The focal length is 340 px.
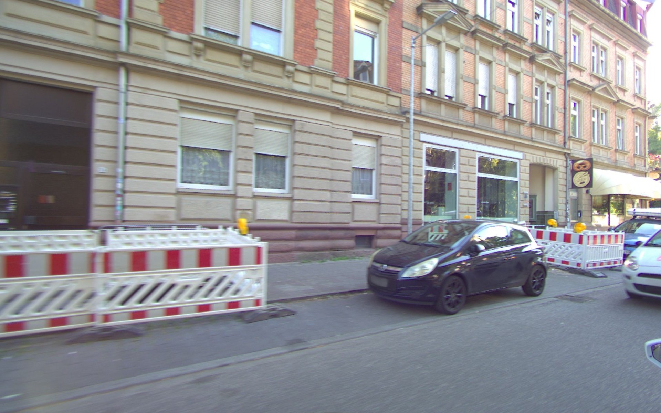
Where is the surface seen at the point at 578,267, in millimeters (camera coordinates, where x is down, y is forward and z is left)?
(1561, 9399, -6804)

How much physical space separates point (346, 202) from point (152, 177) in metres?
5.40

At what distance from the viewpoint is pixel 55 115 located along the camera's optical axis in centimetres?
723

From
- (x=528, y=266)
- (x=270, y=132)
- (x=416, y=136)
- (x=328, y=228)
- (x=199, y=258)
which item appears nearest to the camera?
(x=199, y=258)

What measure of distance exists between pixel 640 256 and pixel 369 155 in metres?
7.30

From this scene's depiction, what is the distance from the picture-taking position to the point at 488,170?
16272 mm

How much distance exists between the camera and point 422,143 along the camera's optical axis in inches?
489

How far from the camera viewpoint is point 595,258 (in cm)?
971

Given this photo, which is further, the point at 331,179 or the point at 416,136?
the point at 416,136

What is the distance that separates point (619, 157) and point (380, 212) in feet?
61.4

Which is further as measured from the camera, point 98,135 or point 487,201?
point 487,201

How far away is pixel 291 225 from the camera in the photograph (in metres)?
9.50

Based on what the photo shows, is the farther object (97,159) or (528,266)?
(97,159)

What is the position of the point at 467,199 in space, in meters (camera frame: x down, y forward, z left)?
(-0.39, 13.57, -5.39)

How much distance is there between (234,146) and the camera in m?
8.86

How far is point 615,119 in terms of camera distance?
68.9ft

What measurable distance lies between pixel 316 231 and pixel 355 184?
230 cm

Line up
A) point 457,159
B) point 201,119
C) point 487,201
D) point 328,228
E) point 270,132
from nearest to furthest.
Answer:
point 201,119
point 270,132
point 328,228
point 457,159
point 487,201

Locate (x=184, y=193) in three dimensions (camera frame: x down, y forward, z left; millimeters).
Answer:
(-351, 8286, 3635)

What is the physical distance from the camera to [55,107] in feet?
23.6

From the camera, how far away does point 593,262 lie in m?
9.72

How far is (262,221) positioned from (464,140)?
8.88 meters

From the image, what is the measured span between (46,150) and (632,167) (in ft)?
94.5
